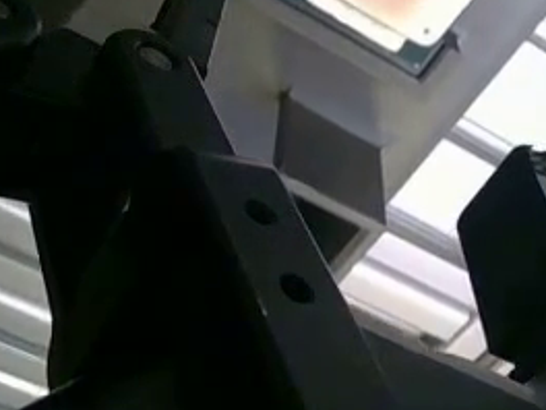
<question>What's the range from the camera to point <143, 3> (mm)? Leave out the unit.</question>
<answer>218</answer>
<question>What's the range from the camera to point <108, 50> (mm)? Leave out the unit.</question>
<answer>109</answer>
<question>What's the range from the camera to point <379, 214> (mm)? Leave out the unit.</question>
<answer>214</answer>
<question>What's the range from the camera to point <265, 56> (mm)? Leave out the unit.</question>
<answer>226</answer>
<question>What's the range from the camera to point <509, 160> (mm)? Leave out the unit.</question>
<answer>150</answer>
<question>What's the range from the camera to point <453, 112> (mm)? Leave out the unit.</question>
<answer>233</answer>
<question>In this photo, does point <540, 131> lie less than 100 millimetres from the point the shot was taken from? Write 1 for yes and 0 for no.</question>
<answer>0</answer>
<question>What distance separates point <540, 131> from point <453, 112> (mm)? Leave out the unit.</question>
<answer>32</answer>
